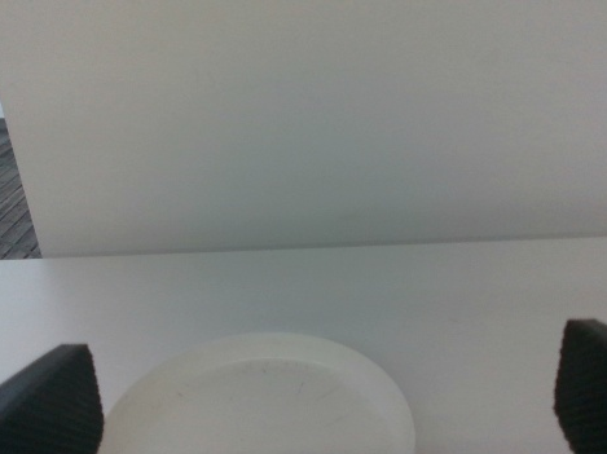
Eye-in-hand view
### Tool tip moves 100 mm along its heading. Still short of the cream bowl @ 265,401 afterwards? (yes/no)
Yes

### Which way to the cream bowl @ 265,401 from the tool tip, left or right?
Left

